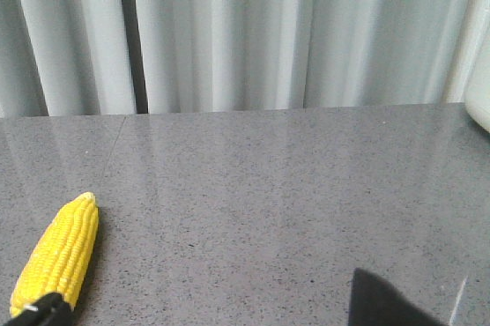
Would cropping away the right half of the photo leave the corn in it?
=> Yes.
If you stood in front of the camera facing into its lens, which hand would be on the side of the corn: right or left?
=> Right.
